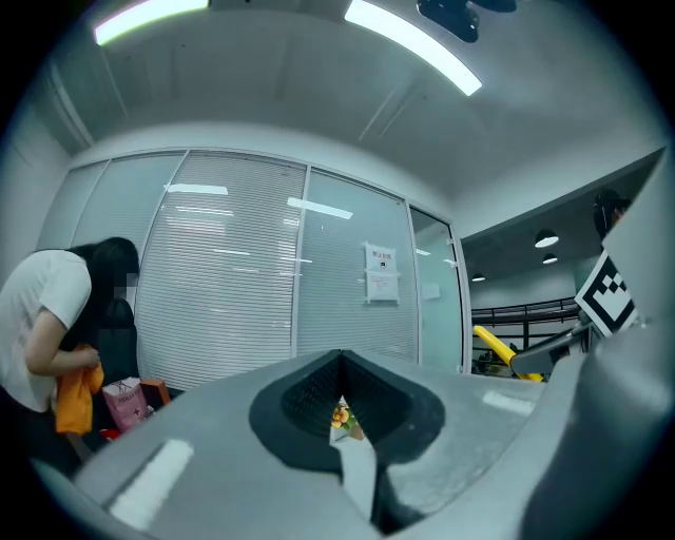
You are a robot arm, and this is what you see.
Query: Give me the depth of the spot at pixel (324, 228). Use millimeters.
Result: 1161
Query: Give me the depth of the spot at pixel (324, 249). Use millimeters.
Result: 1128
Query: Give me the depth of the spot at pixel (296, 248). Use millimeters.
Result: 1043
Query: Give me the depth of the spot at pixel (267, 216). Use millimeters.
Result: 1010
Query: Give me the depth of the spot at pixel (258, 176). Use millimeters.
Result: 1040
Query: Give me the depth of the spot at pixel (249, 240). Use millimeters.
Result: 933
